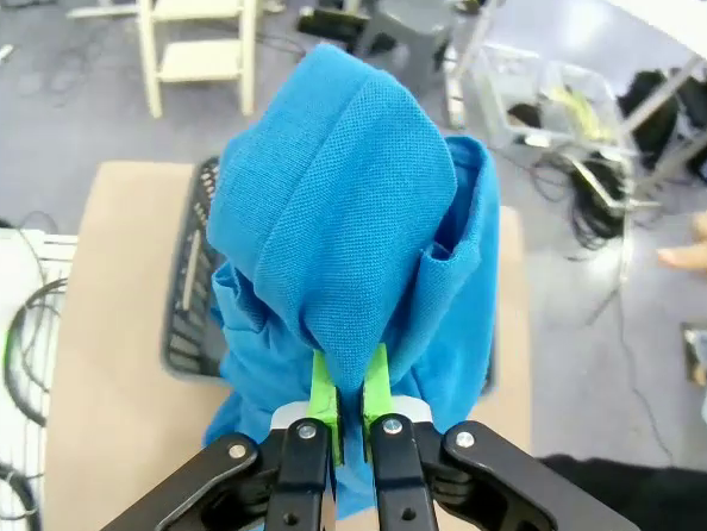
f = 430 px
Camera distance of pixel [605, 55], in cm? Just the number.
224.2
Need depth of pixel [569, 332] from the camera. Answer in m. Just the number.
1.497
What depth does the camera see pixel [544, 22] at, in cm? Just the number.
222.2
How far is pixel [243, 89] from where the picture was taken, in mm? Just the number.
1476
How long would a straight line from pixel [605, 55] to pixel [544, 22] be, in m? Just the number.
0.464
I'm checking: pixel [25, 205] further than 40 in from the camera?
yes
